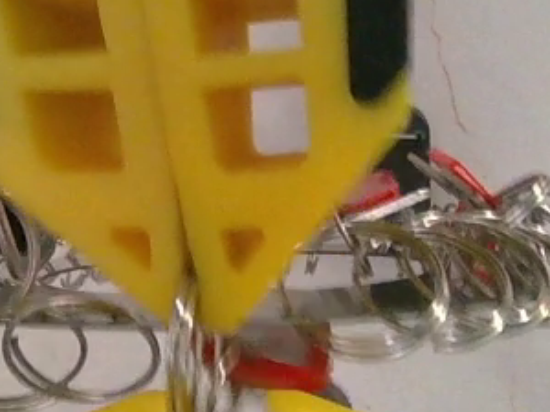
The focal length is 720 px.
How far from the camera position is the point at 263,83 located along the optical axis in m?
0.071

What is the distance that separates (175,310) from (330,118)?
3.0 centimetres

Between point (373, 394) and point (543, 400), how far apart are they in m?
0.059

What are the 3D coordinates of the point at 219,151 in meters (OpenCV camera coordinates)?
(-0.006, -0.006, 0.075)

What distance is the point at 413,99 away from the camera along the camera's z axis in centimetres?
25.9

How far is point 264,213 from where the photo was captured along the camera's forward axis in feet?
0.255

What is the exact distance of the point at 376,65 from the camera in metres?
0.069

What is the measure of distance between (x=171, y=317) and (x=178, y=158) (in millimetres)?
21

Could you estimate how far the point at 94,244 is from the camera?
82 mm

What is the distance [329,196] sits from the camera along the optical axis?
7.6cm

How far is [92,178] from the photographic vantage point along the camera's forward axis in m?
0.078

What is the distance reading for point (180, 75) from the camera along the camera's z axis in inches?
2.80

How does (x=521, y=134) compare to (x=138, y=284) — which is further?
(x=521, y=134)

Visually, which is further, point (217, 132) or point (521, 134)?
point (521, 134)

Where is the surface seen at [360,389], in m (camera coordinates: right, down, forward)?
(0.031, 0.067, 0.274)

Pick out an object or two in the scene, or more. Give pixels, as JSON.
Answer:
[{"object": "thin silvery metal wire keyring", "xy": [503, 262]}]
